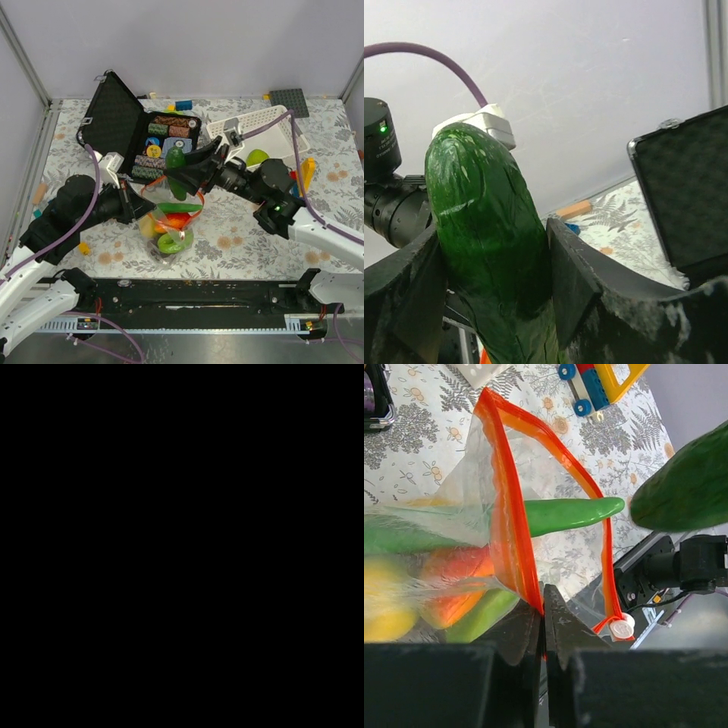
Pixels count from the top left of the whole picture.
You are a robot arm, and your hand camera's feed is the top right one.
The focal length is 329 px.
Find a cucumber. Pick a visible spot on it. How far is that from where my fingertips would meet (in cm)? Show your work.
Where the fingertips would meet: pixel (498, 226), depth ≈ 14.9 cm
Cucumber: pixel (487, 227), depth ≈ 10.1 cm
Ahead = object depth - fingertip depth = 10.1 - 14.9 = -4.8 cm
Right of the fingertips ≈ -0.3 cm
Down from the fingertips ≈ -0.5 cm
Straight-line distance = sqrt(ahead^2 + right^2 + down^2) = sqrt((-4.8)^2 + (-0.3)^2 + (-0.5)^2) = 4.8 cm
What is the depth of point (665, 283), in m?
0.50
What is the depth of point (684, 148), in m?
0.45
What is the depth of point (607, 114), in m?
0.74
